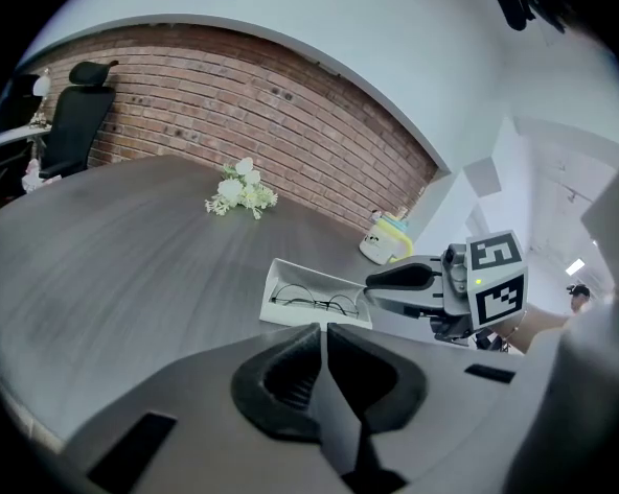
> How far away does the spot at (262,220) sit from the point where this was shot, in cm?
38.7 cm
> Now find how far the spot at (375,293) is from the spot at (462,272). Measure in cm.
11.0 cm
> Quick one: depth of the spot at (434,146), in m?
0.661 m
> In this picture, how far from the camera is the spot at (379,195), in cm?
91.6 cm
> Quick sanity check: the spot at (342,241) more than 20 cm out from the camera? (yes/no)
yes
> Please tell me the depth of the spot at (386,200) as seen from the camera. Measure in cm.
93.7 cm
